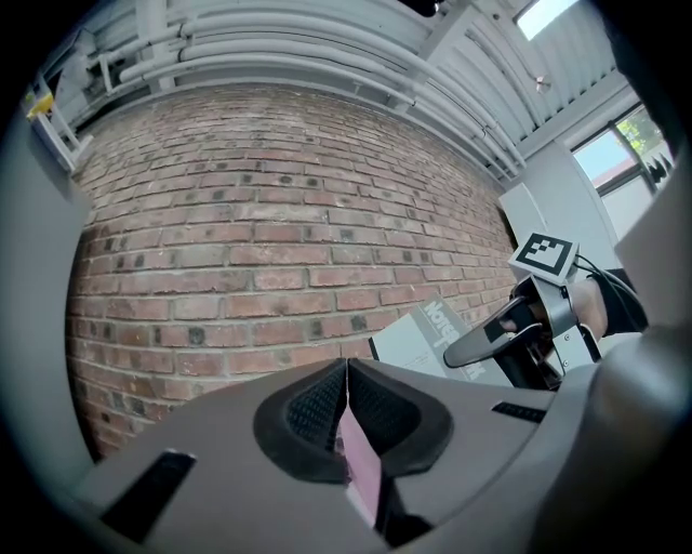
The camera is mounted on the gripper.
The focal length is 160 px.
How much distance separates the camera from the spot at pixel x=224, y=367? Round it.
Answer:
Around 26 cm.
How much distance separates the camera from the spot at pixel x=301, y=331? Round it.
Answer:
Around 34 cm.
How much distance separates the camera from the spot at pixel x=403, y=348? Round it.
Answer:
Around 21 cm.
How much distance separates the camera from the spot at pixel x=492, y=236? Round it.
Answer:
Around 84 cm.
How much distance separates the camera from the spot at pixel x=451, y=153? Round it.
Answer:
Around 105 cm.
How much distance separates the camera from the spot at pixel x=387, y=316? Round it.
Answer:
Around 42 cm.
